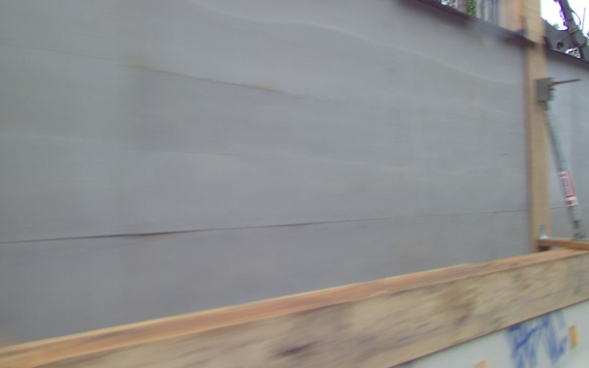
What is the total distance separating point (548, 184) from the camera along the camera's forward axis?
4.43 meters

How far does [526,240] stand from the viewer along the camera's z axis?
13.8ft

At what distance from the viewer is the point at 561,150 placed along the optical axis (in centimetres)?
468

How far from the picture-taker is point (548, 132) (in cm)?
444

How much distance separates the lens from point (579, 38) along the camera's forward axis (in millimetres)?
15638

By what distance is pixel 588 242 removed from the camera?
500cm

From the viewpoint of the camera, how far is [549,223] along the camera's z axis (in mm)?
4375

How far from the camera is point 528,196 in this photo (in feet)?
14.0

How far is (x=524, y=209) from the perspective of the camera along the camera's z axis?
416cm
